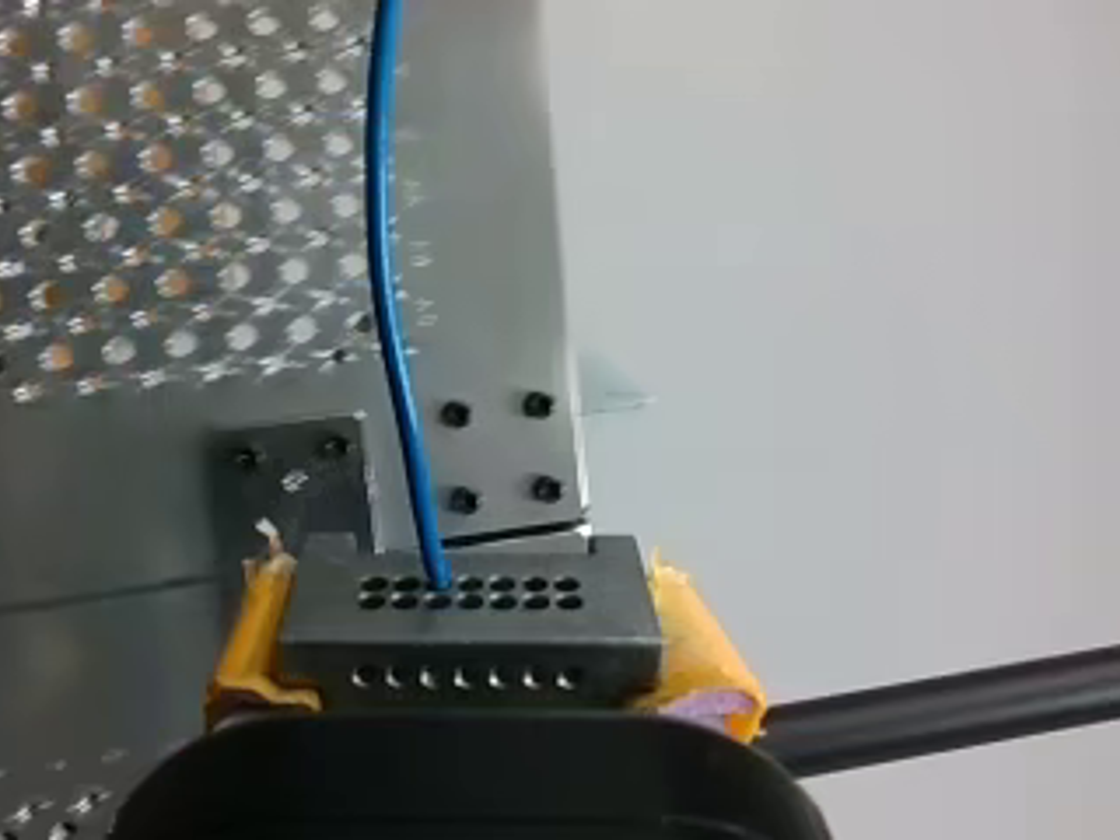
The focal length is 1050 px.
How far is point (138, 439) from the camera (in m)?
0.352
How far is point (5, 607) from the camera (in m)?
0.351
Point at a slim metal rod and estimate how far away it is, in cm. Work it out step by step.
Pixel: (1016, 701)
Endpoints: (973, 674), (985, 743)
Span in the image = √((985 − 973)² + (743 − 674)²) = 70 px
Actual span ≈ 2.8 cm
Distance from the camera = focal length × actual span / span in the image = 1050 × 2.8 / 70 = 42.0 cm
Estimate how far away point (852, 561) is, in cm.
41.7
